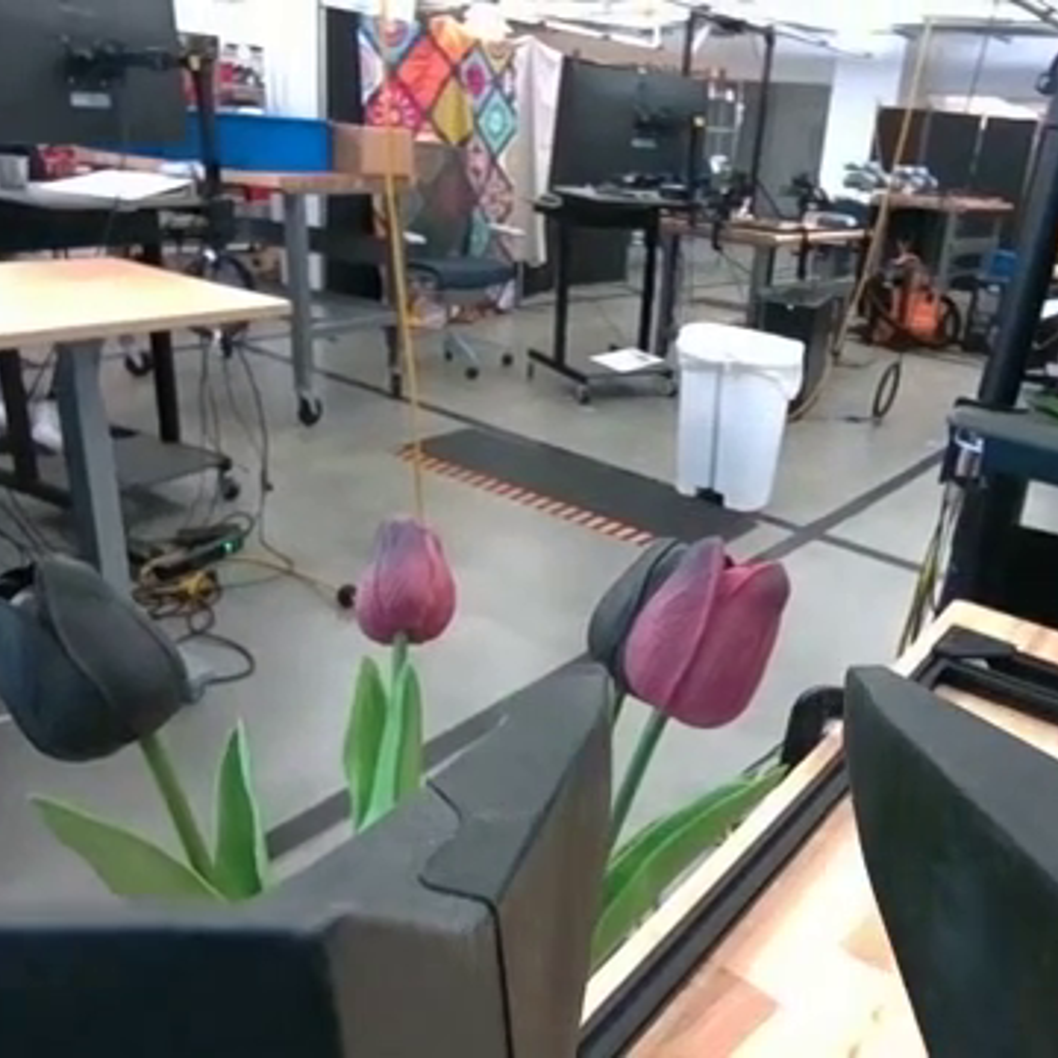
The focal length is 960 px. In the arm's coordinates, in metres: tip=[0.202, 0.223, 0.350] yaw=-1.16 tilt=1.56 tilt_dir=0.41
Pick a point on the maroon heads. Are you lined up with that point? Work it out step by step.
Maroon heads: pixel (697, 624)
Going straight down, the gripper lands: below the image
Error right in the image ≈ 0.005 m
Error up in the image ≈ 0.114 m
Image right, in the arm's axes = (cos(yaw), sin(yaw)) = (cos(-1.16), sin(-1.16)) = (0.399, -0.917)
Image up, in the arm's axes = (-sin(yaw), cos(yaw)) = (0.917, 0.399)
Move = error right × image right + error up × image up = 0.005 × (0.399, -0.917) + 0.114 × (0.917, 0.399) = (0.107, 0.041) m
New position = tip + move = (0.202, 0.223) + (0.107, 0.041) = (0.309, 0.264) m
Distance to move = √(0.107² + 0.041²) = 0.115 m
Lined up (within 0.02 m)? 0.115 ≥ 0.02, so no
